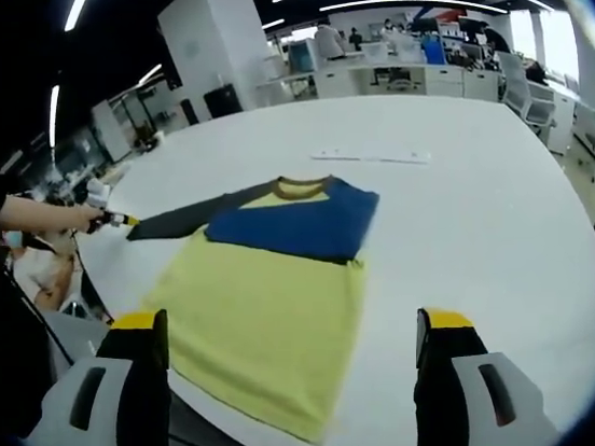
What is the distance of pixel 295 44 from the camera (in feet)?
6.096

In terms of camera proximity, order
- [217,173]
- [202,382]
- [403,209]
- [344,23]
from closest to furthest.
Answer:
[202,382], [403,209], [217,173], [344,23]

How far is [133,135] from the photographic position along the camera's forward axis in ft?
16.055

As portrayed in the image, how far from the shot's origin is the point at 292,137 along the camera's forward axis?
71.7cm

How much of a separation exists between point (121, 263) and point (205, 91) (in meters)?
3.033

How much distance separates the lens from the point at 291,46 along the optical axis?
192.3cm

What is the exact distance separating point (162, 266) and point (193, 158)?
22.98 inches

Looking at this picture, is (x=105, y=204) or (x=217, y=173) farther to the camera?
(x=217, y=173)

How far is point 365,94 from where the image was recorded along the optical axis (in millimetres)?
2529

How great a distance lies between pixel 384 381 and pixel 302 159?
52.0 cm

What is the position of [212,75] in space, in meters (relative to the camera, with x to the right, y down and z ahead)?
(-1.107, -1.929, 2.406)

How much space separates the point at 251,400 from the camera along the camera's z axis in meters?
0.201

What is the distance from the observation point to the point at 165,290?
13.94 inches

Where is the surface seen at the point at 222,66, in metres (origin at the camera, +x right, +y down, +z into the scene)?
(-0.933, -1.963, 2.265)

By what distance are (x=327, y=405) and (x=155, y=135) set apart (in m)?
1.910

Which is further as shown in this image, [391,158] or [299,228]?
[391,158]

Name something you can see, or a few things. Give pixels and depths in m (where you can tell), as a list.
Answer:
- shirt [274, 297]: 0.302 m
- table [489, 211]

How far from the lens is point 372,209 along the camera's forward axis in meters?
0.376
